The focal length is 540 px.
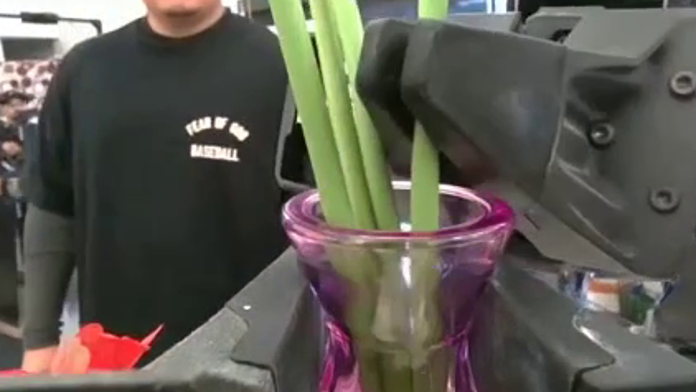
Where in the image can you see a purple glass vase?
[396, 284]

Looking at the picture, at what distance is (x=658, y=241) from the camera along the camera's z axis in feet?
0.36

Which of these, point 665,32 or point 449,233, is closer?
point 449,233

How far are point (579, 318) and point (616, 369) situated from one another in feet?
0.04

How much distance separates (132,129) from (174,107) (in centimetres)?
6.4

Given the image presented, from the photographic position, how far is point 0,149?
130.01 inches

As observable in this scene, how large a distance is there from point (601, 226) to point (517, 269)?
28 mm

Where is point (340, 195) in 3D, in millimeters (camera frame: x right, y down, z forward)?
(-1, 0, 92)

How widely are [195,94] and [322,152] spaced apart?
69.4 centimetres

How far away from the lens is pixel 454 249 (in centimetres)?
7.9

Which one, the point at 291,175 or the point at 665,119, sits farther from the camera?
the point at 291,175

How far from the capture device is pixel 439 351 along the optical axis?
0.269 ft

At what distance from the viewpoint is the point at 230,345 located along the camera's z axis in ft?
0.21

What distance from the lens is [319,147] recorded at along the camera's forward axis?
0.293 ft

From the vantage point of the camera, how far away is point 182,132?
2.401 feet

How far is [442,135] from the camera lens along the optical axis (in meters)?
0.09

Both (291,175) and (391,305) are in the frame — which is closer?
(391,305)

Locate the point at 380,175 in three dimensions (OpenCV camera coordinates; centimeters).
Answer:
(0.5, -0.4, 9.1)
